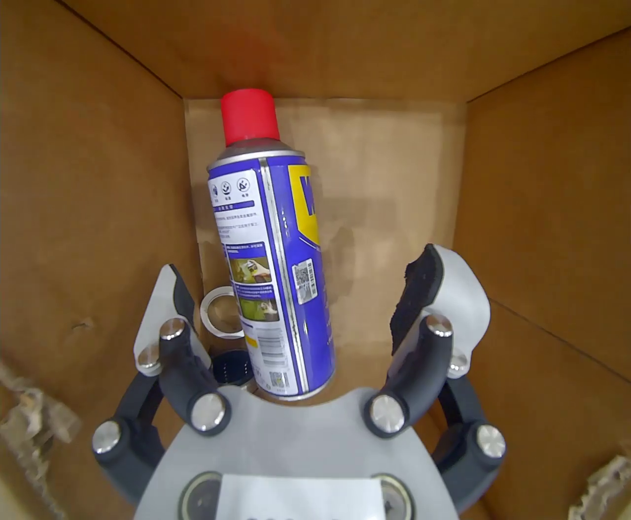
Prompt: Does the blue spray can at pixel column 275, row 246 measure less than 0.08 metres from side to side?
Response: Yes.

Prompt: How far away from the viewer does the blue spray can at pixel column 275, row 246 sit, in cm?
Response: 13.4

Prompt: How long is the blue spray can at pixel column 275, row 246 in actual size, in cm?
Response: 19.4

